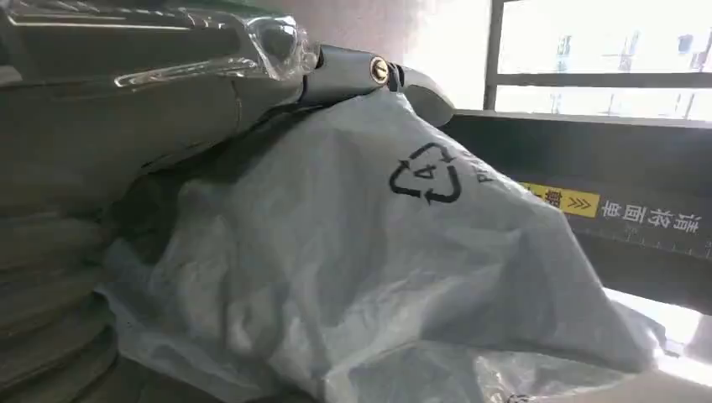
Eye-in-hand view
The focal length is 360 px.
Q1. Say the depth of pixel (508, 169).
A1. Around 332 mm

